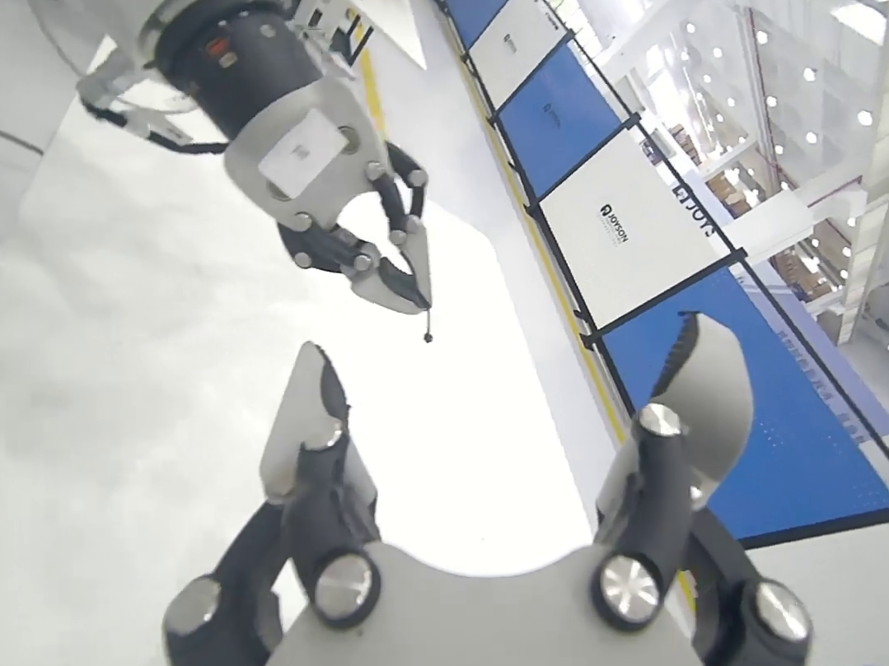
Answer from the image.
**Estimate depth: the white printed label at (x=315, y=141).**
roughly 169 millimeters

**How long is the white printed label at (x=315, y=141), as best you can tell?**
roughly 40 millimeters

